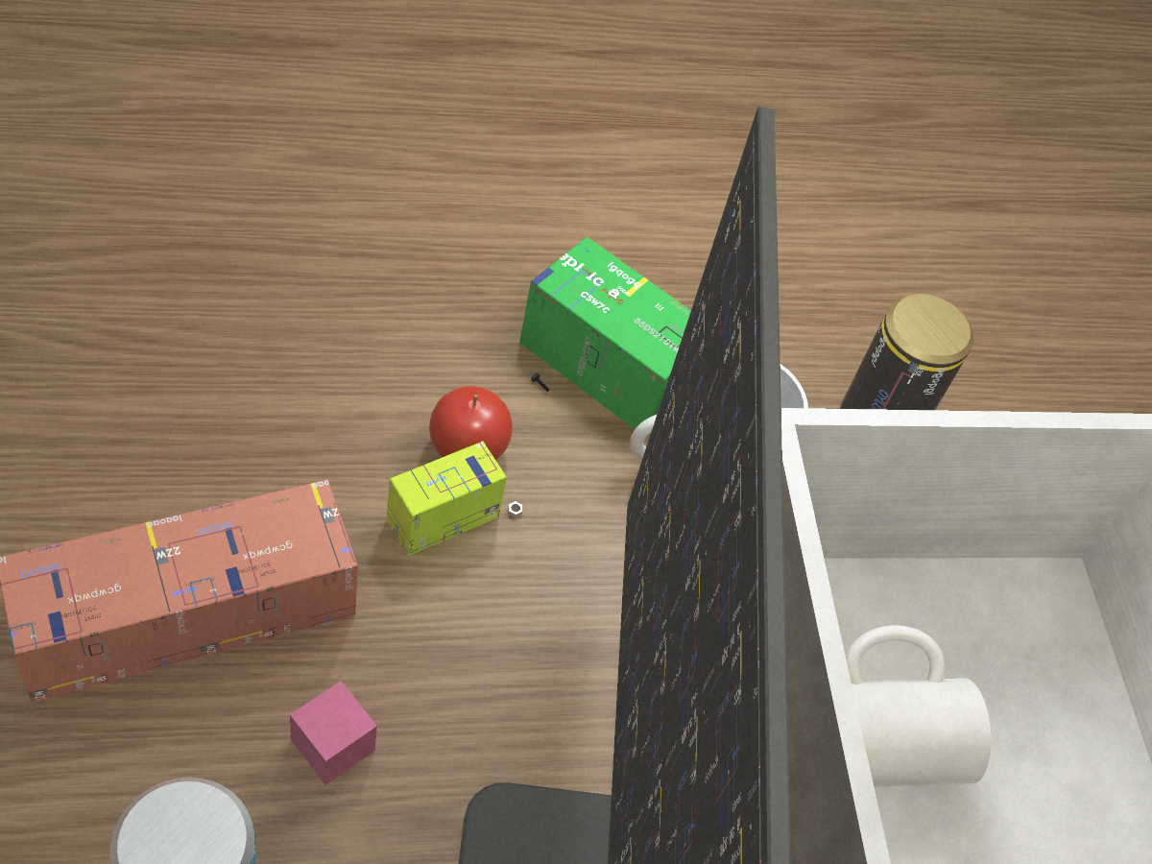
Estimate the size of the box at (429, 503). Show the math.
Actual size ≈ 8.9 cm
Endpoints: (387, 522), (503, 472)
Size in pixels = sqrt((503 - 387)^2 + (522 - 472)^2) = 126 px
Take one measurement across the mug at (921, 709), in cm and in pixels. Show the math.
Actual size ≈ 10.3 cm
Endpoints: (903, 626), (938, 784)
Size in pixels = sqrt((938 - 903)^2 + (784 - 626)^2) = 162 px
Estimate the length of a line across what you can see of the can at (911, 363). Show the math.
Actual size ≈ 6.4 cm
Endpoints: (871, 343), (950, 383)
Size in pixels = sqrt((950 - 871)^2 + (383 - 343)^2) = 89 px
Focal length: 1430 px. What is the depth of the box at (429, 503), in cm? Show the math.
Distance from the camera = focal length * actual size / size in pixels = 1430 * 8.9 / 126 = 101.0 cm
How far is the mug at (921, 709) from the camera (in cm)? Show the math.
Distance from the camera = focal length * actual size / size in pixels = 1430 * 10.3 / 162 = 90.9 cm
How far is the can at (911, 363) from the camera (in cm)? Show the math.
Distance from the camera = focal length * actual size / size in pixels = 1430 * 6.4 / 89 = 102.8 cm
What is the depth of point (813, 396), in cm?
114.4
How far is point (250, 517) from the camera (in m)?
0.93
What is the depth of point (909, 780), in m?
0.92
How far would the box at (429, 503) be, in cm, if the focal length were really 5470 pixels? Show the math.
Distance from the camera = focal length * actual size / size in pixels = 5470 * 8.9 / 126 = 386.4 cm
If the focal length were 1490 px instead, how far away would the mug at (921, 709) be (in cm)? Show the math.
Distance from the camera = focal length * actual size / size in pixels = 1490 * 10.3 / 162 = 94.7 cm
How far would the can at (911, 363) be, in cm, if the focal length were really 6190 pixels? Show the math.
Distance from the camera = focal length * actual size / size in pixels = 6190 * 6.4 / 89 = 445.1 cm
